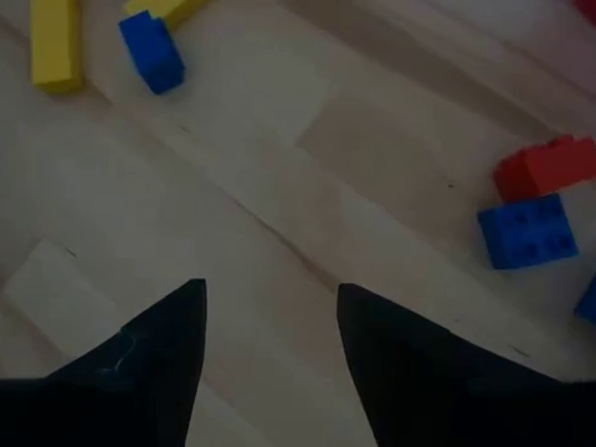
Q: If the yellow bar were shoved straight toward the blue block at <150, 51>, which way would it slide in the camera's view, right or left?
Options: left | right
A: right
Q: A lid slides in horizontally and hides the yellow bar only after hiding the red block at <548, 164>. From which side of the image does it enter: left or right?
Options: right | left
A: right
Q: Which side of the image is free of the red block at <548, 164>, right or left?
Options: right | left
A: left
